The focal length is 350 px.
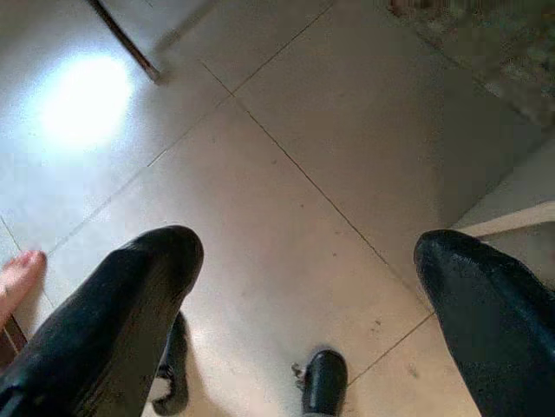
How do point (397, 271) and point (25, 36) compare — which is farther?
point (25, 36)

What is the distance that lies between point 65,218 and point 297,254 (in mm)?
472

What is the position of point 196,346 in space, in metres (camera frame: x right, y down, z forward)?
(-0.146, 0.254, 0.627)

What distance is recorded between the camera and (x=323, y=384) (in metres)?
0.543

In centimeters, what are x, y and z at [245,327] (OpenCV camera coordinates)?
(-5.6, 21.7, 61.6)

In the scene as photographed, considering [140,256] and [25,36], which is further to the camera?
[25,36]

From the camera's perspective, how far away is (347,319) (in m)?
0.596

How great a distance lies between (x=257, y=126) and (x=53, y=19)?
1.833 feet

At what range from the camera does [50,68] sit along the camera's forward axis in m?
0.773

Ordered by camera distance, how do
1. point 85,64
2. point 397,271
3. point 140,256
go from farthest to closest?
point 85,64
point 397,271
point 140,256

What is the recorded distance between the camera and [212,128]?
678 millimetres

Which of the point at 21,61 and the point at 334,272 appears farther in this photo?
the point at 21,61

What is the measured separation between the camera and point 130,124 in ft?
2.324

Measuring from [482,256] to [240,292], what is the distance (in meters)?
0.580

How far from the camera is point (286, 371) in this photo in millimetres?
598

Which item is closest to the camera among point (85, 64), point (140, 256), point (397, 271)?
point (140, 256)

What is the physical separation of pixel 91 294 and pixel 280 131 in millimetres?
614

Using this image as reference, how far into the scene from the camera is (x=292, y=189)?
637 millimetres

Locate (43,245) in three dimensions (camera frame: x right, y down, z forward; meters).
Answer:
(-0.472, 0.083, 0.703)

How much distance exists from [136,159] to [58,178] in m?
0.177

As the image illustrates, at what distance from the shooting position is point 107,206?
0.690 meters

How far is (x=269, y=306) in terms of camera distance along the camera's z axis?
24.22 inches
